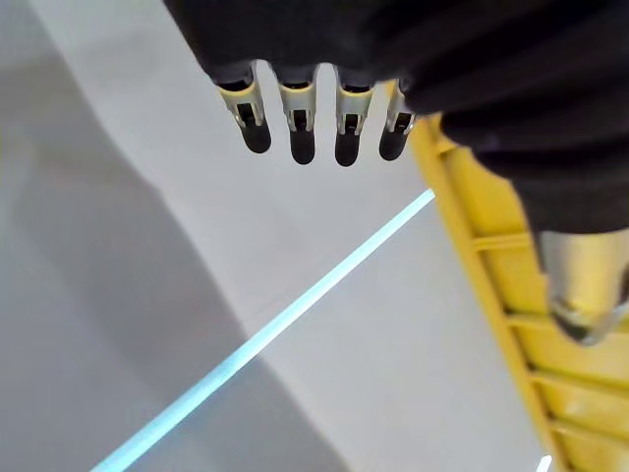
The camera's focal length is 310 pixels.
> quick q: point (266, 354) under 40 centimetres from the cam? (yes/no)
No.
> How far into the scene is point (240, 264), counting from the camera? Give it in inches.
23.1 inches.
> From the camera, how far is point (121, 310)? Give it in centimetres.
48.5 centimetres.
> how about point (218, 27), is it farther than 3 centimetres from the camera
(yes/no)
Yes.
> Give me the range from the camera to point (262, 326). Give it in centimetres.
60.8 centimetres.
